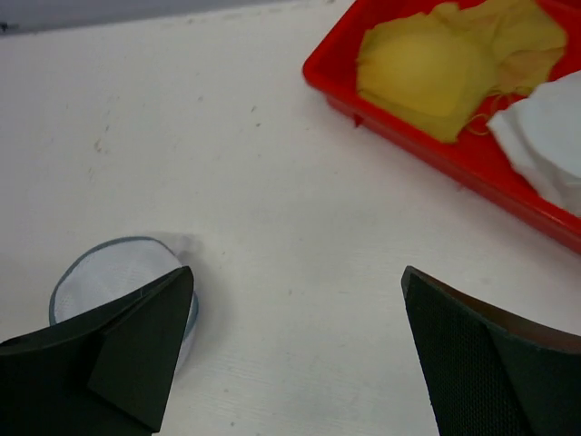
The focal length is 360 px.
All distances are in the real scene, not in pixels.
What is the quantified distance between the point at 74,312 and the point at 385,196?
0.373 metres

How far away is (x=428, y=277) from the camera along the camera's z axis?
13.3cm

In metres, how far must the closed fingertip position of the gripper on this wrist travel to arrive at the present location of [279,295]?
0.281

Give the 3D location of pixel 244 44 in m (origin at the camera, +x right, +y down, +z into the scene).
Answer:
(-0.079, -0.268, 0.530)

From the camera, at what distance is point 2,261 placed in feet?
1.770

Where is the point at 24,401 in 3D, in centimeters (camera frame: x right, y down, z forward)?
(-4.7, 3.0, 6.1)

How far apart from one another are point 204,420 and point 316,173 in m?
0.320

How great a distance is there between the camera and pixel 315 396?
385 millimetres

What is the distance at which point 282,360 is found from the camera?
0.403 m

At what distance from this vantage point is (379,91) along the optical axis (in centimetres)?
42.5

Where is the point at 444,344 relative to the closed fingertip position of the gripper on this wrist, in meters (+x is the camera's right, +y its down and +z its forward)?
(0.046, 0.019, -0.040)

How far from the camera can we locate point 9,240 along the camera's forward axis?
54.7 centimetres

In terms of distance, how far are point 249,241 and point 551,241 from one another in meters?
0.334

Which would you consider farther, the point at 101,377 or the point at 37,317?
the point at 37,317

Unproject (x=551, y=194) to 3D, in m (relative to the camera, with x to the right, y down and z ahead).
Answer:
(0.255, -0.029, 0.354)

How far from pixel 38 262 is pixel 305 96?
0.457m

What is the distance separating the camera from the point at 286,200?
45.0cm

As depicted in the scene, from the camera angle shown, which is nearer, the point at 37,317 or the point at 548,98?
the point at 548,98

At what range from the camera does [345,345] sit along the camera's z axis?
0.390 m

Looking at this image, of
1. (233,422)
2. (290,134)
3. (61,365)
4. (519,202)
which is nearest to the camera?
(61,365)

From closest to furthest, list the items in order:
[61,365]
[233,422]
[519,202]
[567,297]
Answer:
1. [61,365]
2. [519,202]
3. [567,297]
4. [233,422]

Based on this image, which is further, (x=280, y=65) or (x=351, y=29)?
(x=280, y=65)

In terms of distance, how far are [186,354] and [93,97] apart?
1.453ft

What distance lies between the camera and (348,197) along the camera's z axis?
43.2 centimetres

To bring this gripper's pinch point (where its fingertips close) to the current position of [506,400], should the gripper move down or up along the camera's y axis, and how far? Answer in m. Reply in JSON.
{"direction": "down", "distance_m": 0.020}

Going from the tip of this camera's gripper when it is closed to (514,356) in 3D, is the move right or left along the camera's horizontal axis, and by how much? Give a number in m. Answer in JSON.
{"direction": "right", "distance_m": 0.047}

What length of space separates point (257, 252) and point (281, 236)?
3.7 cm
